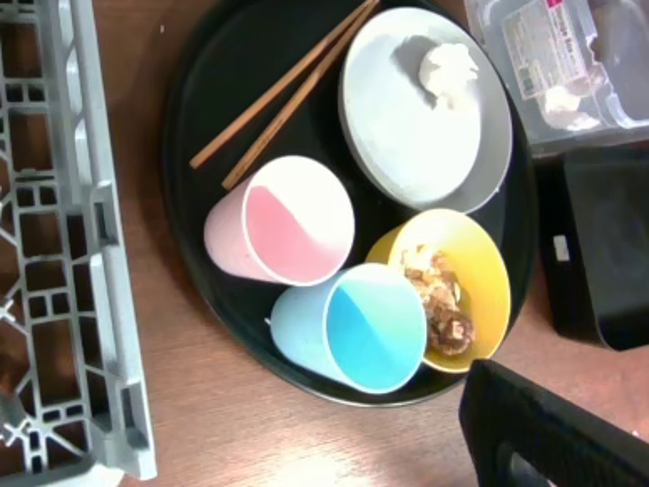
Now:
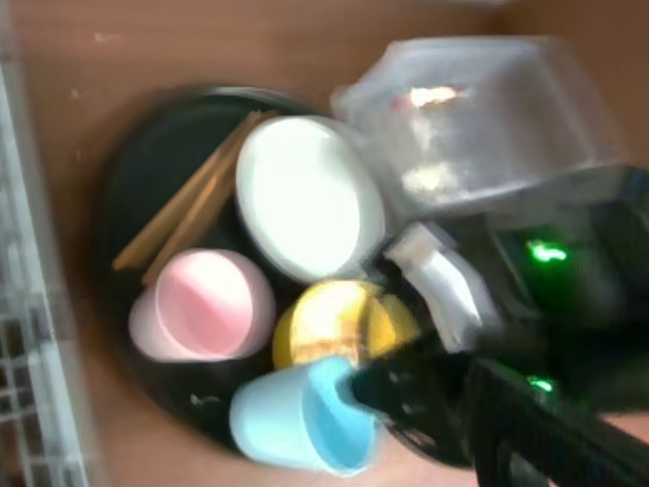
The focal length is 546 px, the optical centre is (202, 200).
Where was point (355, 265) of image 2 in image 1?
[466, 196]
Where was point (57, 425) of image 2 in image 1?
[117, 337]
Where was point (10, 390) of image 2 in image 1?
[69, 289]
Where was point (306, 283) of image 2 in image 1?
[409, 210]
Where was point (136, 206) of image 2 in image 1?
[222, 97]
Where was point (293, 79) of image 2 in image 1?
out of view
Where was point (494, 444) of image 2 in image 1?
on the gripper
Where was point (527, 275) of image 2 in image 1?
out of view
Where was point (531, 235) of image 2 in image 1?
out of view
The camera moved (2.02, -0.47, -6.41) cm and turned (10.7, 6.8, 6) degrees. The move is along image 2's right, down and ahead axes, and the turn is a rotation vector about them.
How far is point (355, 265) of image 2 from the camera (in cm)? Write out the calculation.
Same point in image 1: (466, 196)
Lens distortion: small
Corrected for the turn = (466, 196) rotated by (-10.7, -6.8, -6) degrees = (396, 273)
Shift in x = 396 − 355 = 41 px
Pixels from centre = 396 − 202 = 194 px
Depth = (focal length × move right − pixels from centre × move ahead) / shift = (546 × 2.02 − 194 × (-6.41)) / 41 = (1102.92 − (-1243.54)) / 41 = 2346.46 / 41 = 57.2 cm
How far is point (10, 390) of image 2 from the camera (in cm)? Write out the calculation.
Same point in image 1: (69, 289)
Lens distortion: small
Corrected for the turn = (69, 289) rotated by (-10.7, -6.8, -6) degrees = (5, 422)
Shift in y = 422 − 390 = 32 px
Pixels from centre = 422 − 200 = 222 px
Depth = (focal length × move down − pixels from centre × move ahead) / shift = (546 × (-0.47) − 222 × (-6.41)) / 32 = (-256.62 − (-1423.02)) / 32 = 1166.4 / 32 = 36.5 cm
